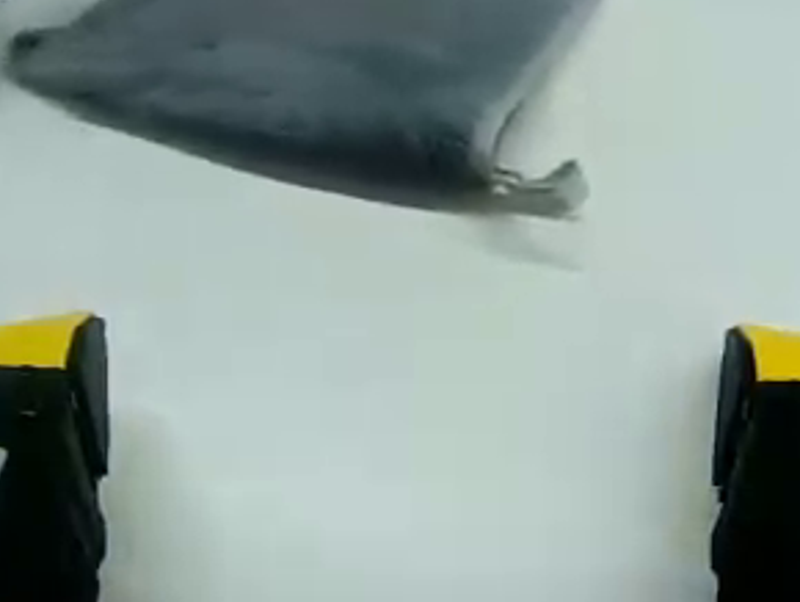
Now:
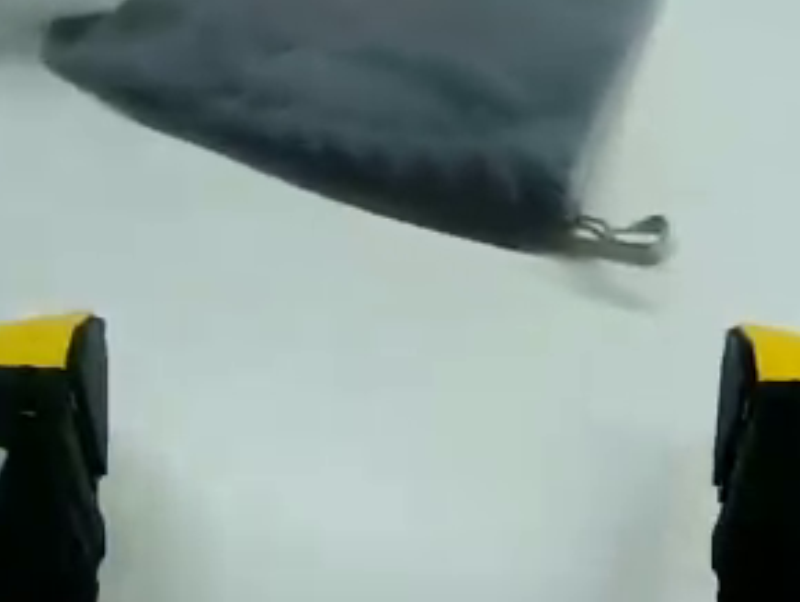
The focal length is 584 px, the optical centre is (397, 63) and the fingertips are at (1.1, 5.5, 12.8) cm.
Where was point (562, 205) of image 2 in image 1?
[468, 157]
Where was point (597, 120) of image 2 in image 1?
[518, 81]
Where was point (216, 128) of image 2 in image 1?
[154, 119]
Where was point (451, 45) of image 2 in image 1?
[382, 22]
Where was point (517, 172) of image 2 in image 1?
[423, 129]
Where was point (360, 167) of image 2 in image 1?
[276, 140]
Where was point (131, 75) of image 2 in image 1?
[78, 78]
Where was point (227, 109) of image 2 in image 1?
[156, 98]
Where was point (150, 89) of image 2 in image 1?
[94, 89]
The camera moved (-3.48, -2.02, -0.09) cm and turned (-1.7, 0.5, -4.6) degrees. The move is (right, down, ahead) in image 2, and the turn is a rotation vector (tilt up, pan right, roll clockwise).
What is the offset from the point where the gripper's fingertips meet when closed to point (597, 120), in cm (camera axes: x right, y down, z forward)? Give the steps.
Same point in image 1: (518, 81)
Lens distortion: too large to triangulate
Depth by eye ≈ 22.8 cm
Right of the camera ≈ 8.1 cm
Down from the camera ≈ 2.3 cm
From the fingertips = (right, down, depth) - fingertips = (8.1, 2.3, 22.8) - (1.1, 5.5, 12.8) = (7.0, -3.2, 10.0) cm
If I closed now, would that point be between the fingertips? no
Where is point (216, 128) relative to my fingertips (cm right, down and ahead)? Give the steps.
Same point in image 1: (154, 119)
Lens distortion: too large to triangulate
Depth by eye ≈ 24.3 cm
Right of the camera ≈ -7.8 cm
Down from the camera ≈ 2.8 cm
From the fingertips = (right, down, depth) - fingertips = (-7.8, 2.8, 24.3) - (1.1, 5.5, 12.8) = (-8.9, -2.7, 11.5) cm
If I closed now, would that point be between the fingertips? no
